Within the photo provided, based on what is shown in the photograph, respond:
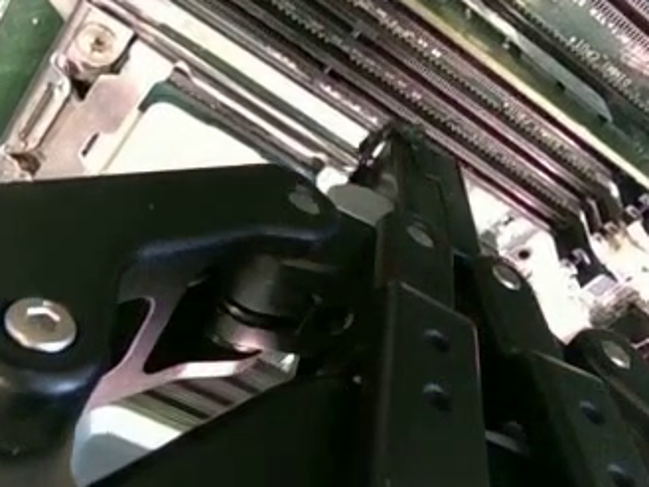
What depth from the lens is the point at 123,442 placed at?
24.9 cm

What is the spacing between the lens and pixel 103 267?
8.6 centimetres

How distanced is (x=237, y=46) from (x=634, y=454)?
0.115 metres

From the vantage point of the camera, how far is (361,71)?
168mm

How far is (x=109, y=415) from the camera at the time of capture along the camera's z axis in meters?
0.249

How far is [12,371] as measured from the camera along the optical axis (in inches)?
2.78

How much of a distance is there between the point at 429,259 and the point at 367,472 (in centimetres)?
4.8

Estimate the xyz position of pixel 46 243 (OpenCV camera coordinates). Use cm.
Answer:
(-3.0, 0.0, 8.5)

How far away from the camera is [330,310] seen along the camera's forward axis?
114 millimetres

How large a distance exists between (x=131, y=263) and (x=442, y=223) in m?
0.058

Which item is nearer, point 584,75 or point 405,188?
point 405,188

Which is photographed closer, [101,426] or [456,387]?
[456,387]

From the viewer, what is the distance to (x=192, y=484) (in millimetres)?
71

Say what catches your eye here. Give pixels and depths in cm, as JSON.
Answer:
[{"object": "cpu", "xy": [192, 139], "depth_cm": 17.4}]

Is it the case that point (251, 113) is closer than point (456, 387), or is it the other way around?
point (456, 387)

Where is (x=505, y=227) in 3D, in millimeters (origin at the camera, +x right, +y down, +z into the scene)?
(46, -4, 196)

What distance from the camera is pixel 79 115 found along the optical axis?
17.4cm
